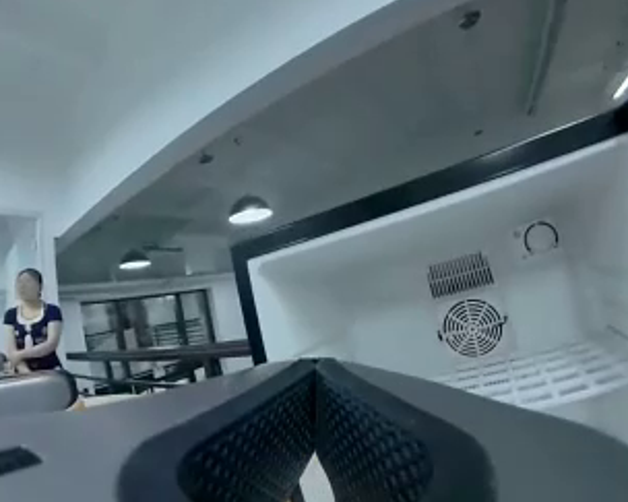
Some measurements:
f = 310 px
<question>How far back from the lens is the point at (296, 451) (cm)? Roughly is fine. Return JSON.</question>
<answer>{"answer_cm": 10}</answer>
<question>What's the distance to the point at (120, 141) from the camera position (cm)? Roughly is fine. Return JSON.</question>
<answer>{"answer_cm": 205}</answer>
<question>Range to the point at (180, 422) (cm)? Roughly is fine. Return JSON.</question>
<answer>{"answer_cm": 7}</answer>
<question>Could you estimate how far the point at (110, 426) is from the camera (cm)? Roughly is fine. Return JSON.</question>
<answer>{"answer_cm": 6}</answer>
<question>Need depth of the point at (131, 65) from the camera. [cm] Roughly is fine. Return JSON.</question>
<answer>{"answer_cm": 204}</answer>
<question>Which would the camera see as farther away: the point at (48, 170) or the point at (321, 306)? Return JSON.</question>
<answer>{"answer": "point at (48, 170)"}</answer>
